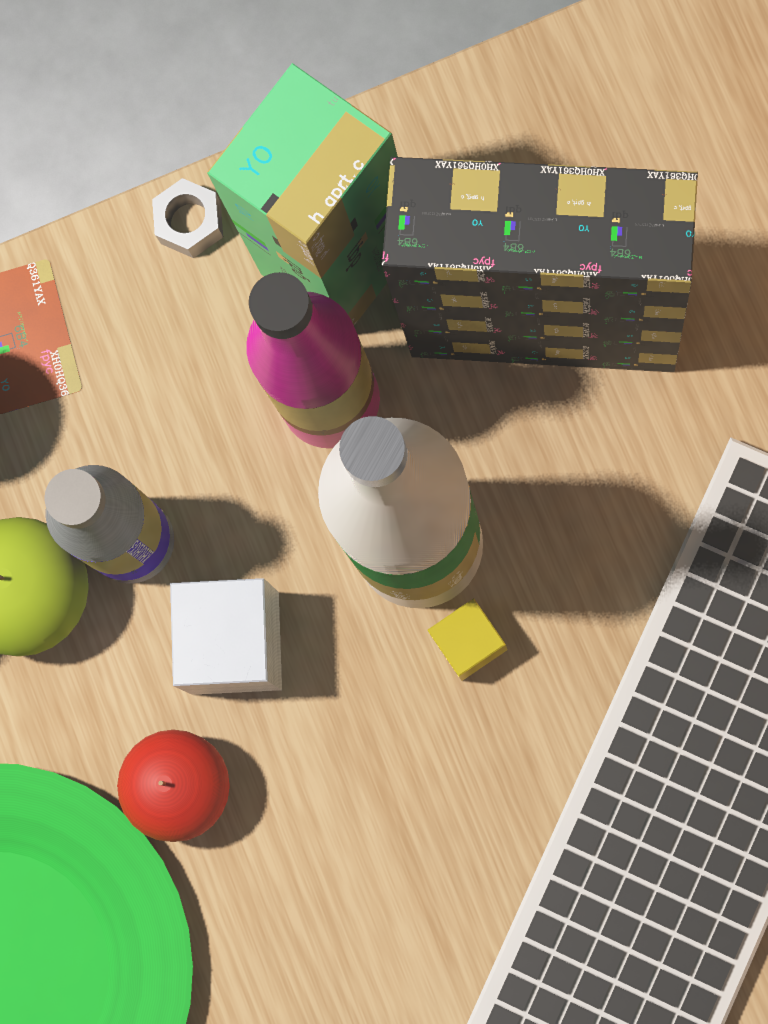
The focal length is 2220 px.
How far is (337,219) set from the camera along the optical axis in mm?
1156

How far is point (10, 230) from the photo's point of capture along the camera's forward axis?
2.226 metres

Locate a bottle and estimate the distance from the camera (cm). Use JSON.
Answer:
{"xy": [309, 360], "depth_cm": 115.5}

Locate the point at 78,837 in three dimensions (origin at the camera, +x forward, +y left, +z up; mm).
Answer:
(1286, 177, -189)

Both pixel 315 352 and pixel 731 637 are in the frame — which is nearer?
pixel 315 352

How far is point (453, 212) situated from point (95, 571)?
34.2 centimetres

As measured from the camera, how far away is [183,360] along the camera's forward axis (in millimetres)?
1338

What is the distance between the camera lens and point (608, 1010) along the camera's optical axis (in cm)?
123.9

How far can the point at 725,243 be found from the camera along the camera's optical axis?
52.01 inches

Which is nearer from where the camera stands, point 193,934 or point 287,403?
point 287,403

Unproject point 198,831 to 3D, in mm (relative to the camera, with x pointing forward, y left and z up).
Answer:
(1255, 105, -181)

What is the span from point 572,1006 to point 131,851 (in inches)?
10.49

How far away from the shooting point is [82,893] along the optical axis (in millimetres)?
1288

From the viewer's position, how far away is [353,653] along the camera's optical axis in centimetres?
130.1

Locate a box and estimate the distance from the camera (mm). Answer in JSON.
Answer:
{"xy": [540, 262], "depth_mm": 1118}

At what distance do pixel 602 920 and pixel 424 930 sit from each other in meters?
0.103

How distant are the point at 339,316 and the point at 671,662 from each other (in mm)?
282

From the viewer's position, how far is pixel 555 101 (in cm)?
134.4
